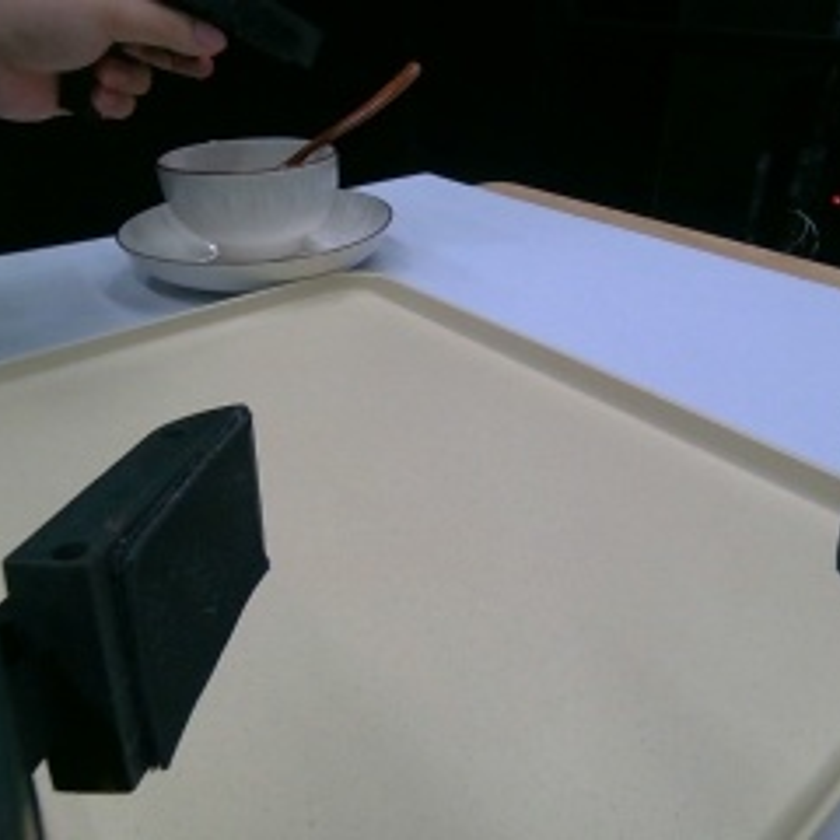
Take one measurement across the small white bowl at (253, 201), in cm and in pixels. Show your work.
Actual size ≈ 11.2 cm
Opposite edges: (166, 197), (334, 197)
Size in pixels = 334 - 166 = 168 px
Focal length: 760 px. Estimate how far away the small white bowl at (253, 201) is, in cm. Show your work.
Depth = focal length · actual size / size in pixels = 760 · 11.2 / 168 = 50.7 cm
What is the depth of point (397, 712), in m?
0.219
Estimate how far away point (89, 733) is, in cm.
6.8
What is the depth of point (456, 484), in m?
0.312
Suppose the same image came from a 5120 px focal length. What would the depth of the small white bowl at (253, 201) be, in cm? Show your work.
Depth = focal length · actual size / size in pixels = 5120 · 11.2 / 168 = 341.3 cm
